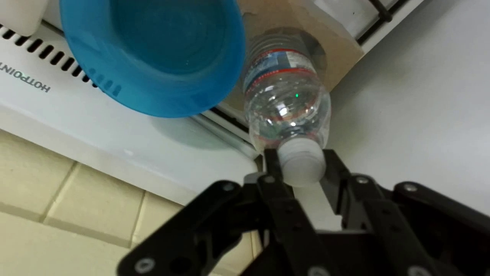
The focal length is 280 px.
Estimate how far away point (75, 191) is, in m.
0.29
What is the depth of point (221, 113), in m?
0.40
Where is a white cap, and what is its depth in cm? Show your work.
Location: (301, 163)
Edge pixels: (297, 137), (308, 187)
Apparent size = sqrt((308 - 297)**2 + (187 - 137)**2) = 51 px
Real size ~ 2.9 cm
Depth = focal length * real size / apparent size = 280 * 2.9 / 51 = 15.9 cm
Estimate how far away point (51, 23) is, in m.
0.30
